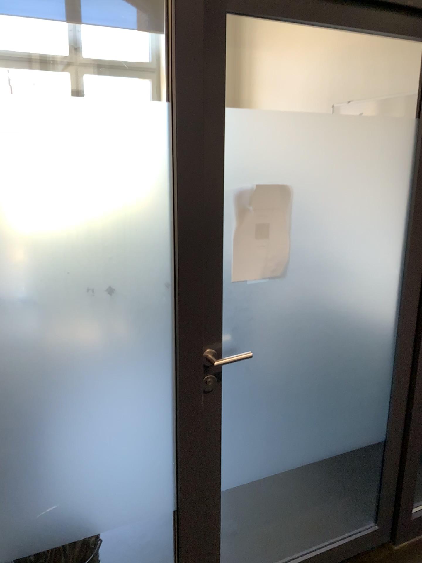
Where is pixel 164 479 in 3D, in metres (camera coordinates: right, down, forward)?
(-0.14, 0.64, 1.49)

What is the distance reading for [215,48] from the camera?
125 centimetres

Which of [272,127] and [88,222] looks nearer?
[88,222]

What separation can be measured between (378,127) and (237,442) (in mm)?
1145

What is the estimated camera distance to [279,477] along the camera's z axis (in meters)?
2.41

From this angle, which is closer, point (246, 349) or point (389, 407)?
point (246, 349)

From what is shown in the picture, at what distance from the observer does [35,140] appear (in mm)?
1120

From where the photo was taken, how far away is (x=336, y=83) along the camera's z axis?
12.3 ft

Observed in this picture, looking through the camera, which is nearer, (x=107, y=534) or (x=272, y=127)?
(x=272, y=127)

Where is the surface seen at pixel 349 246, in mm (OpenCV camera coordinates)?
(477, -99, 1615)

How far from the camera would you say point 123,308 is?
1296 millimetres

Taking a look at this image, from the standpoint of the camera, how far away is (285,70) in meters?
4.40

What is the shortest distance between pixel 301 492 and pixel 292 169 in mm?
1661

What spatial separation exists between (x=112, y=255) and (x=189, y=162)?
321 millimetres

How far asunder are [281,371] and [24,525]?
891 millimetres

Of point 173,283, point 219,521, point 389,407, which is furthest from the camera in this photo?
point 219,521

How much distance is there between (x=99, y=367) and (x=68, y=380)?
9cm

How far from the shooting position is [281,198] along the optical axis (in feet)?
4.75

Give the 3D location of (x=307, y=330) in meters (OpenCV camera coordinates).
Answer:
(0.33, 0.19, 1.61)

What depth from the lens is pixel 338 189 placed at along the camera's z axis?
5.05ft

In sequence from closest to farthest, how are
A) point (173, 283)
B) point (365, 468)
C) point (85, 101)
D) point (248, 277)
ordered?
1. point (85, 101)
2. point (173, 283)
3. point (248, 277)
4. point (365, 468)

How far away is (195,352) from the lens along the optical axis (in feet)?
4.64

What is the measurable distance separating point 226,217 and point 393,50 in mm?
2519
